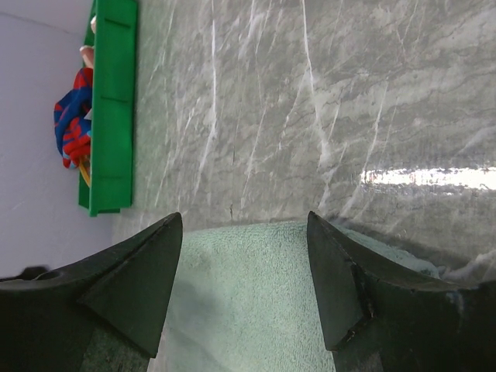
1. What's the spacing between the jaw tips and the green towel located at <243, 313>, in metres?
0.086
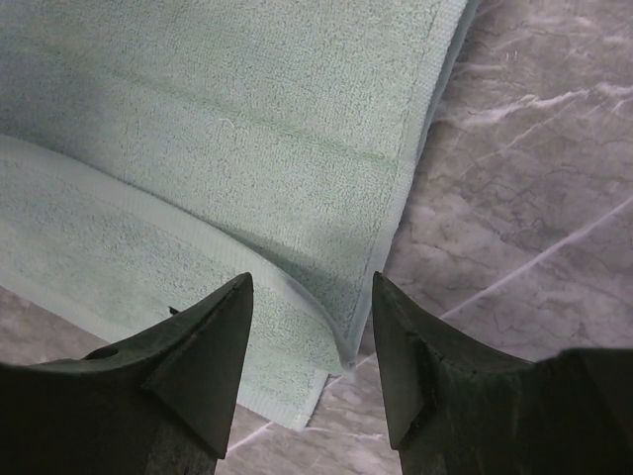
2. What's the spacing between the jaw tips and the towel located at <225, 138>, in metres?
0.081
